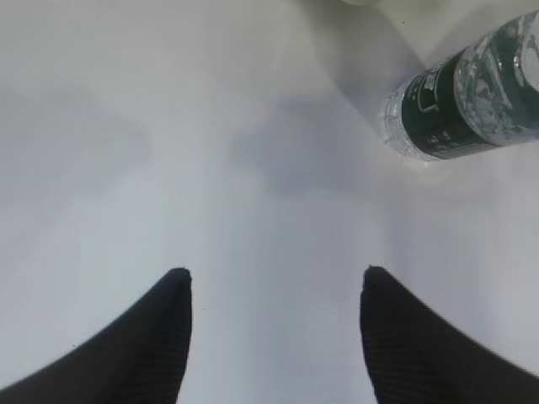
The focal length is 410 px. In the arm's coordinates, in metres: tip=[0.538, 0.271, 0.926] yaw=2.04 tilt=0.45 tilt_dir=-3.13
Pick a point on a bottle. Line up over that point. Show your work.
Bottle: pixel (472, 97)
Going straight down, the gripper lands at: (227, 247)
Offset right in the picture: about 0.102 m
Offset up in the picture: about 0.077 m
Picture right, in the arm's axes = (cos(yaw), sin(yaw)) = (cos(2.04), sin(2.04)) = (-0.452, 0.892)
Picture up, in the arm's axes = (-sin(yaw), cos(yaw)) = (-0.892, -0.452)
Move = offset right * picture right + offset up * picture up = 0.102 * (-0.452, 0.892) + 0.077 * (-0.892, -0.452) = (-0.115, 0.056) m
New position = tip + move = (0.538, 0.271) + (-0.115, 0.056) = (0.423, 0.327) m
Length of the move = sqrt((-0.115)^2 + 0.056^2) = 0.128 m
Lined up before moving (within 0.02 m)? 0.128 >= 0.02, so no
